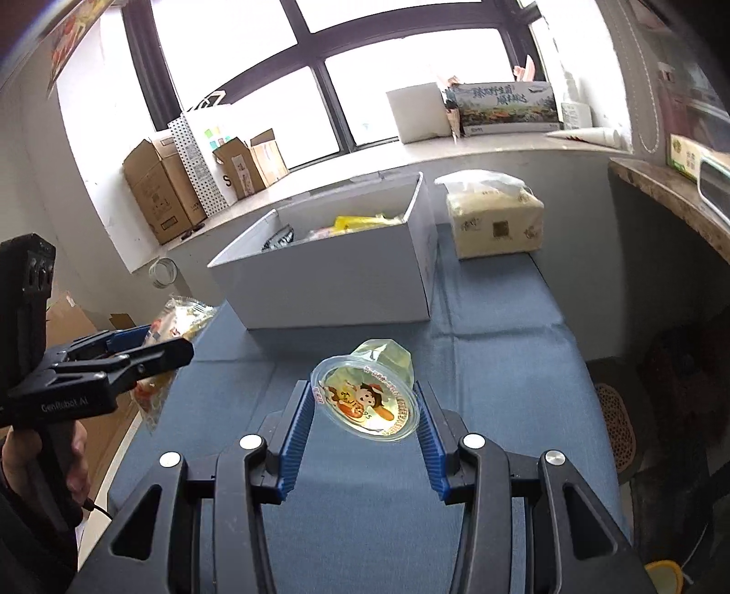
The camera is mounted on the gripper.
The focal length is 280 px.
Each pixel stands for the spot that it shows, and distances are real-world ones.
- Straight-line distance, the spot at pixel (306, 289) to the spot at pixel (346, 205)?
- Approximately 20.3 cm.
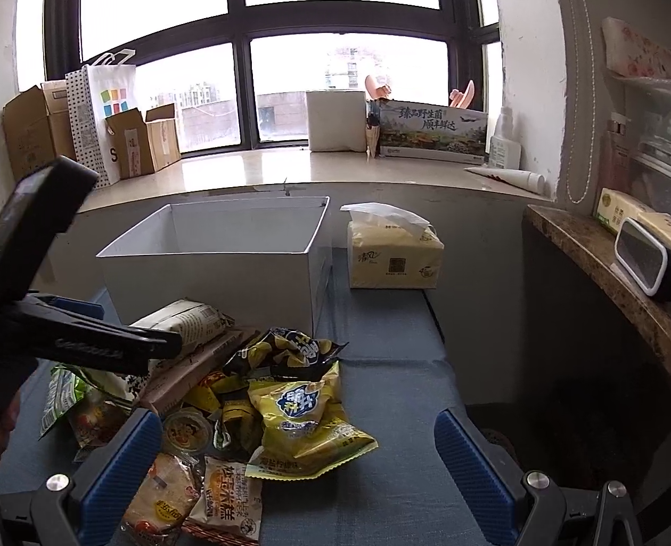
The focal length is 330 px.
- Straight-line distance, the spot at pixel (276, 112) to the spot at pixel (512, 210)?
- Approximately 81.6 cm.
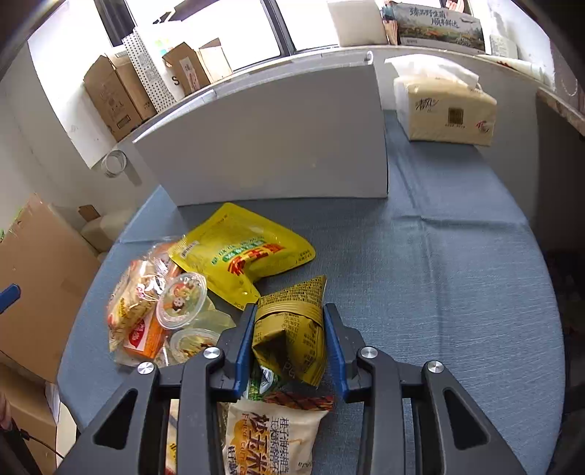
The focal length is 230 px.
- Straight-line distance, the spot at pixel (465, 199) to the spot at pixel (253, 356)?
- Approximately 21.6 cm.
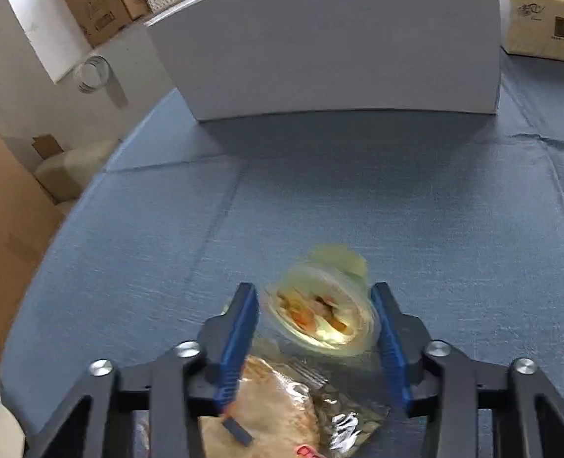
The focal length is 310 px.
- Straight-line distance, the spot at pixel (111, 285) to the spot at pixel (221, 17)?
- Approximately 21.6 cm.
